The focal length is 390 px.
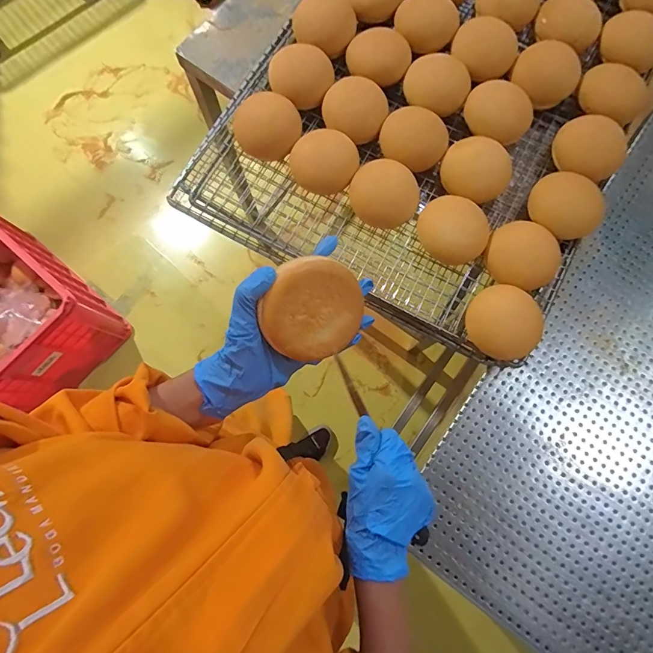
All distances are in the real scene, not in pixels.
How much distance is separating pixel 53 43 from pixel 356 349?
1.912 m

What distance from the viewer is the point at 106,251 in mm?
1577

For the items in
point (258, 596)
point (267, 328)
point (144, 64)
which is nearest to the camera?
point (258, 596)

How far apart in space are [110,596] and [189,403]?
0.202 m

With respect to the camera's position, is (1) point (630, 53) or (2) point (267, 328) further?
(1) point (630, 53)

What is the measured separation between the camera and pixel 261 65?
63.9cm

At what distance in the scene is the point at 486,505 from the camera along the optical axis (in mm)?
517

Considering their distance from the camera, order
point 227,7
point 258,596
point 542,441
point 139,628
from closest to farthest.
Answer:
1. point 139,628
2. point 258,596
3. point 542,441
4. point 227,7

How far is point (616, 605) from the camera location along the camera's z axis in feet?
1.616

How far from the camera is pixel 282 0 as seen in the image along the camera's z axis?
0.688 metres

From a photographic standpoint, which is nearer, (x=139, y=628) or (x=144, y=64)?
(x=139, y=628)

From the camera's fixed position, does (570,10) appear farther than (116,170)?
No

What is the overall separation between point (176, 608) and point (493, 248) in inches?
20.49

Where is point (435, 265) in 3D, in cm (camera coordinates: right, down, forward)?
(16.2, -9.1, 57.9)

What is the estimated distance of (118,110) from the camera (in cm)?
165.8

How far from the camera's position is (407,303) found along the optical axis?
22.06 inches

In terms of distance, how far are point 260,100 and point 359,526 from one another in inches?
22.48

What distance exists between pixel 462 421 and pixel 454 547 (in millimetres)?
159

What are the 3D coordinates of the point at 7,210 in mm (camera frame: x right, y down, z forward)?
(-1291, -471, 1575)

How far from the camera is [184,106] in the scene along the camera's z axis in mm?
1658

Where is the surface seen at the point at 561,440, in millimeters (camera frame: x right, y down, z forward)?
(325, 158, 538)

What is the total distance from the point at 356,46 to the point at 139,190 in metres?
1.210

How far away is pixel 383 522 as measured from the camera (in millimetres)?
338
